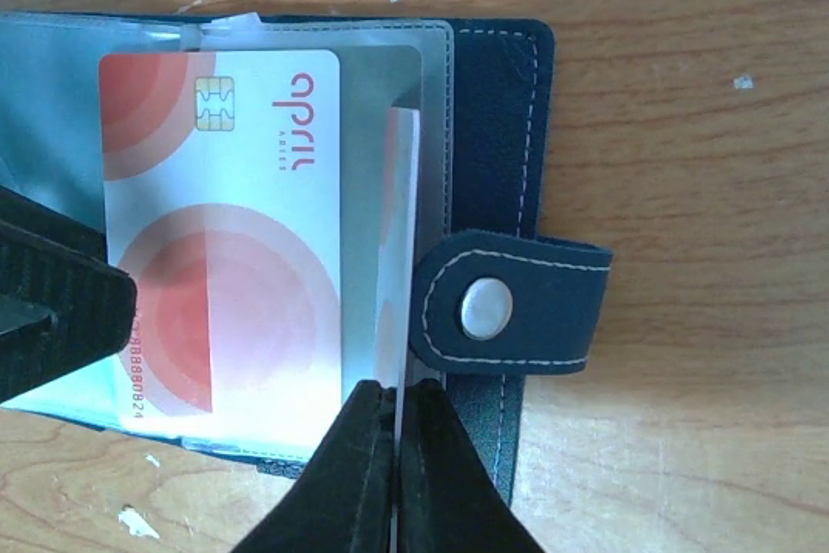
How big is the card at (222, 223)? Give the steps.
Actual span ≈ 8.6 cm
Endpoints: (219, 53), (226, 445)
Apparent span = √((226 - 219)² + (445 - 53)²) = 392 px
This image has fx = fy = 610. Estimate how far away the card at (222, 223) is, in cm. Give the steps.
Distance from the camera = focal length · actual span / apparent span = 610 · 8.6 / 392 = 13.4 cm
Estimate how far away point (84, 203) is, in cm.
14.2
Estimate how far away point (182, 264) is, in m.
0.132
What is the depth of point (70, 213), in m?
0.143
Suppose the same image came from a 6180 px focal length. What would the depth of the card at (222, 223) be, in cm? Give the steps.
Distance from the camera = focal length · actual span / apparent span = 6180 · 8.6 / 392 = 135.6 cm
